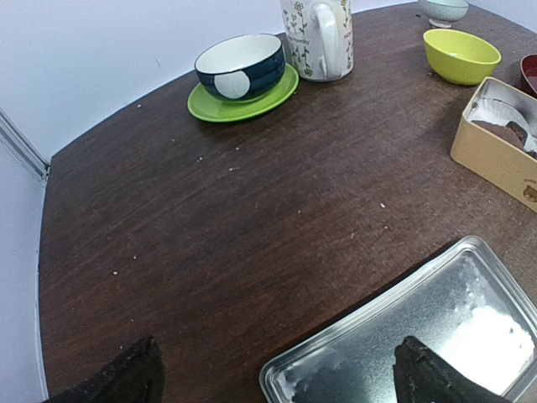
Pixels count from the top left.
Could you work out how far sideways the hand must move to line up with the metal tray located at (461, 304)? Give it in cm. Format: JSON Count right as positive.
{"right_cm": 13.2}
How far forward, along the gripper's axis, is the tan box located at (478, 149) from the tips of the jaws? Give it in cm. Format: JSON
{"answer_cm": 14.8}
How far should you strafe to line up with the tan box located at (478, 149)? Give it in cm. Format: JSON Positive means right.
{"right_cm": 17.9}
